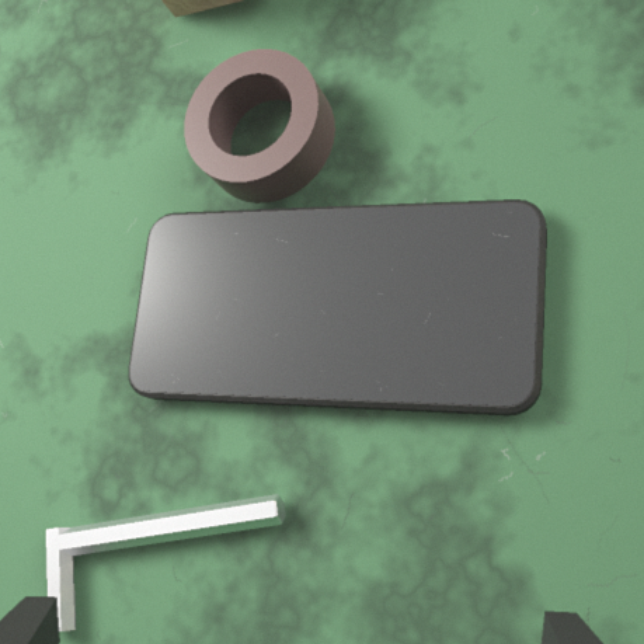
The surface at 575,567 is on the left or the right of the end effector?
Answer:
right
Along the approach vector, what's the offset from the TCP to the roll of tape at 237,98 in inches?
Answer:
8.9
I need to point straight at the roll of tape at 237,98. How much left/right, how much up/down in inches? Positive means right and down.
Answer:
(-1.2, -2.7)
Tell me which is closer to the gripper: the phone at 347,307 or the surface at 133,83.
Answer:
phone at 347,307
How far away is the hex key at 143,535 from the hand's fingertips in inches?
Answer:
7.2
